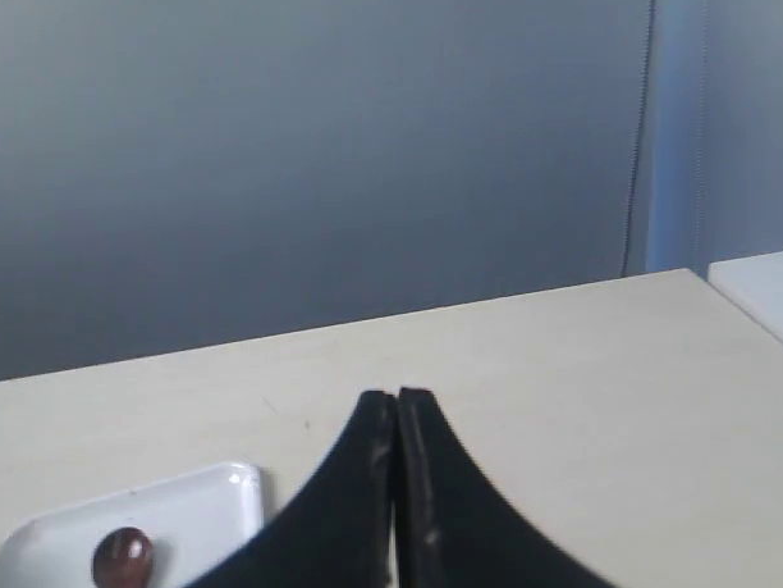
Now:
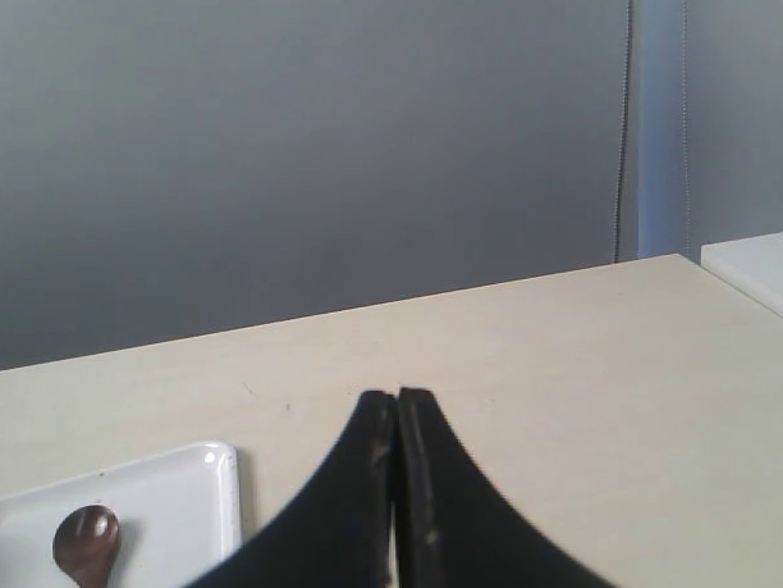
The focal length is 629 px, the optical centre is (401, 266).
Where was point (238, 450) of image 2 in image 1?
[261, 471]
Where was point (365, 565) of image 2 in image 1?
on the gripper
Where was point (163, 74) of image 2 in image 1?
[179, 78]
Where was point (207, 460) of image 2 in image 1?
[232, 481]
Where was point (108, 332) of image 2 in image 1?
[126, 327]
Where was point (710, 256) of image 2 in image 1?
[719, 275]
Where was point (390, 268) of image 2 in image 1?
[402, 267]
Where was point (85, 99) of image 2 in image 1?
[102, 102]
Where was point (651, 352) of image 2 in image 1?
[657, 379]
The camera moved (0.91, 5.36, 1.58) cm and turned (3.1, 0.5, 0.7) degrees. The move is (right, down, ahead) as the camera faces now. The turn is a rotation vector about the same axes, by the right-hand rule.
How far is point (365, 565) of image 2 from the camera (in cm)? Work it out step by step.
Same point in image 1: it moves with the camera, so can't triangulate
Estimated depth ≈ 6.4 cm
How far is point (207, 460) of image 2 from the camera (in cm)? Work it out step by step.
Same point in image 1: (232, 481)
Lens distortion: small
Corrected for the turn = (232, 481) rotated by (-3.1, -0.5, -0.7) degrees = (225, 522)
Shift in y = 522 − 460 = 62 px
Pixels from centre = 522 − 266 = 256 px
Depth = (focal length × move down − pixels from centre × move ahead) / shift = (629 × 5.36 − 256 × 1.58) / 62 = (3371.44 − 404.48) / 62 = 2966.96 / 62 = 47.9 cm
